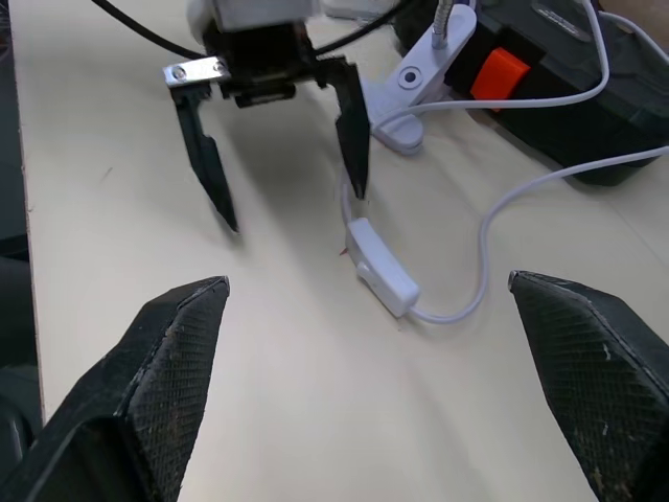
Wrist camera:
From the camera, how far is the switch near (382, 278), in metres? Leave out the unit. 0.233
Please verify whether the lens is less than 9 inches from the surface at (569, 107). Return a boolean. False
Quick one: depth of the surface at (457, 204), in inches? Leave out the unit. 11.6
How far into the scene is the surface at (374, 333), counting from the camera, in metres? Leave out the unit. 0.230
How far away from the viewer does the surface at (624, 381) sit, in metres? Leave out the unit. 0.063
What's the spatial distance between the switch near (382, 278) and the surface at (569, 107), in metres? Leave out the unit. 0.203
